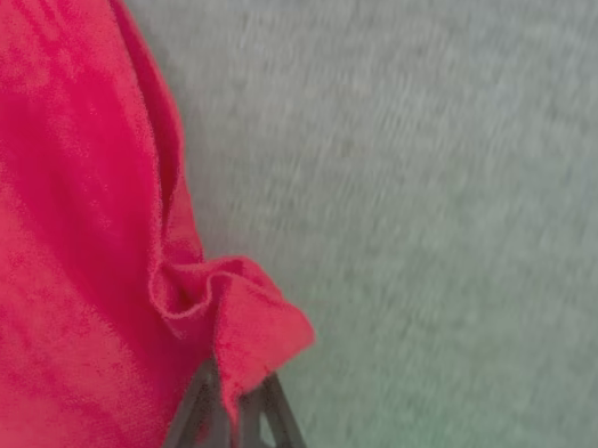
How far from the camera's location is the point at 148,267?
0.103 meters

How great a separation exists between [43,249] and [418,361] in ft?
0.261

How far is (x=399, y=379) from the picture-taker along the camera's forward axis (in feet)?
0.393

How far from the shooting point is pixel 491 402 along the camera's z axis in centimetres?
12.1

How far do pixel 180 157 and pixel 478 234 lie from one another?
0.063m

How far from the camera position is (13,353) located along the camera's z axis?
102 millimetres

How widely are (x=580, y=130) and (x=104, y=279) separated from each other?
102 mm

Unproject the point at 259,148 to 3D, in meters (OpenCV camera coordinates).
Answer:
(-0.008, -0.016, 0.120)

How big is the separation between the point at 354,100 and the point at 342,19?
0.017 m

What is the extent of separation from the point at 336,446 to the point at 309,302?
0.031 m

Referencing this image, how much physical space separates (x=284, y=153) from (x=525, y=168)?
5.0cm

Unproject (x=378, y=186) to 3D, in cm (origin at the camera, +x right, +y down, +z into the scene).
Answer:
(1.6, -0.8, 12.2)

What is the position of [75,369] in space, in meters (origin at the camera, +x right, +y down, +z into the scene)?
(-0.043, 0.028, 0.102)

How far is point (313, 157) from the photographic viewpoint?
0.396ft

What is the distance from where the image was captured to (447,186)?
12.3 centimetres

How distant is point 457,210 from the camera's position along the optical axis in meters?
0.123

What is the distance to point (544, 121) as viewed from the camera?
12.6 centimetres

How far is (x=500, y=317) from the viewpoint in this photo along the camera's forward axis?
122mm
